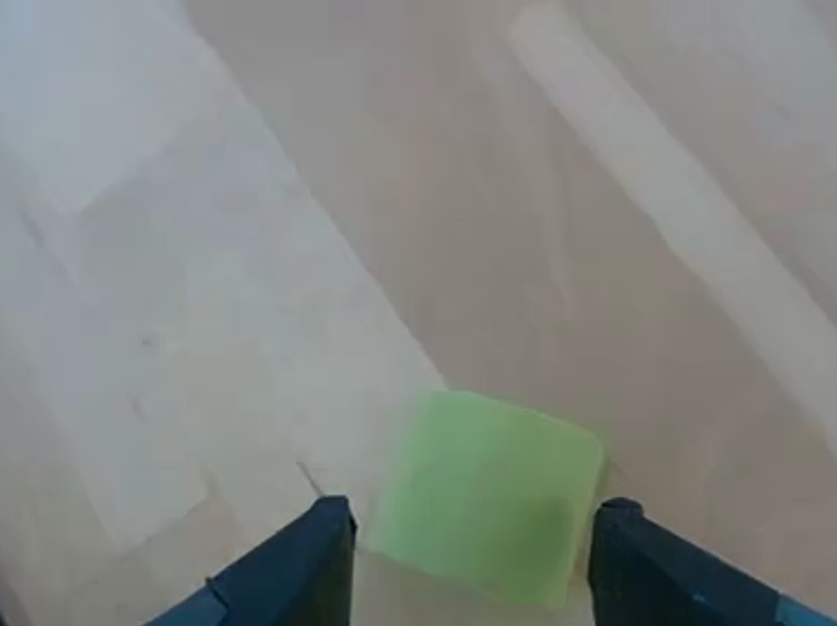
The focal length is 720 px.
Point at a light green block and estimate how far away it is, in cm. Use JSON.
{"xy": [480, 520], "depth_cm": 12.5}
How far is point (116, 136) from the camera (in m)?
0.159
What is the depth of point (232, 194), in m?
0.151
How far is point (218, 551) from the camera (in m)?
0.141
